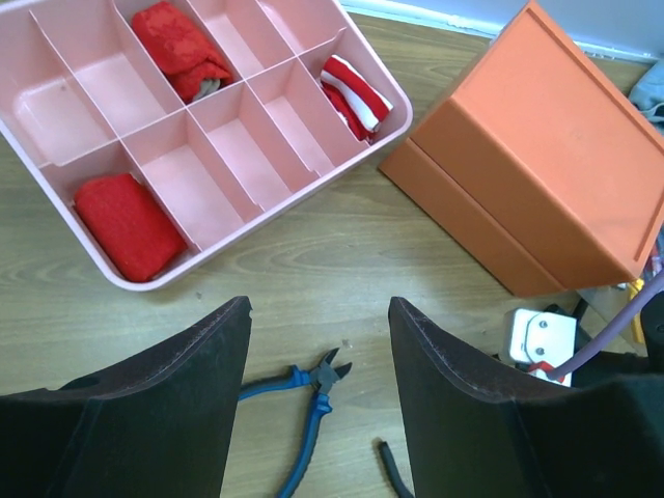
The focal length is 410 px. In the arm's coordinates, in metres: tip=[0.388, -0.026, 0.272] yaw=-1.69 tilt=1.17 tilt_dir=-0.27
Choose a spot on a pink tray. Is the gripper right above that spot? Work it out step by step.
Pink tray: at (261, 118)
Spot straight below the gripper: (242, 341)
Gap right in the image ≈ 0.001 m
Gap up in the image ≈ 0.200 m
Image right, in the arm's axes = (cos(yaw), sin(yaw)) = (cos(-1.69), sin(-1.69)) = (-0.119, -0.993)
Image up, in the arm's axes = (-sin(yaw), cos(yaw)) = (0.993, -0.119)
Move = gap right * image right + gap up * image up = 0.001 * (-0.119, -0.993) + 0.200 * (0.993, -0.119) = (0.198, -0.025) m
Goal = tip + move = (0.388, -0.026) + (0.198, -0.025) = (0.586, -0.051) m
Distance to move = sqrt(0.198^2 + (-0.025)^2) = 0.200 m
Lined up (within 0.02 m)? 0.200 >= 0.02, so no
